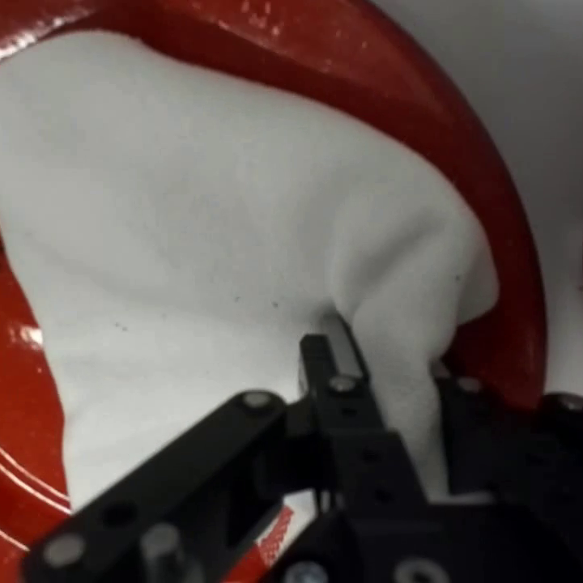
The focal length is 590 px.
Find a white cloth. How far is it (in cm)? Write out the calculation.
Location: (216, 213)
Edge pixels: (15, 271), (490, 255)
Size in pixels = √((490 - 15)² + (271 - 255)²) = 475 px
Physical size ≈ 14.6 cm
Depth = focal length · physical size / size in pixels = 590 · 14.6 / 475 = 18.1 cm
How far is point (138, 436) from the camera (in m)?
0.202
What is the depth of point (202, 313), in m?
0.184
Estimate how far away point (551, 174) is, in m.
0.175
